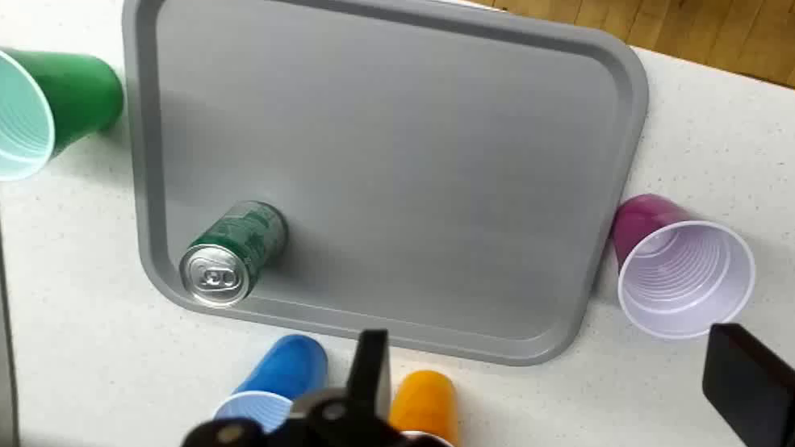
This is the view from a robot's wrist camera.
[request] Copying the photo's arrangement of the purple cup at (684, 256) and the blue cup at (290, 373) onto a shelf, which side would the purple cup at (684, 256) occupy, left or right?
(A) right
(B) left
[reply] (A)
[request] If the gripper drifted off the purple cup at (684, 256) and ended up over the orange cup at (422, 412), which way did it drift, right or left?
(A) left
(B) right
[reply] (A)
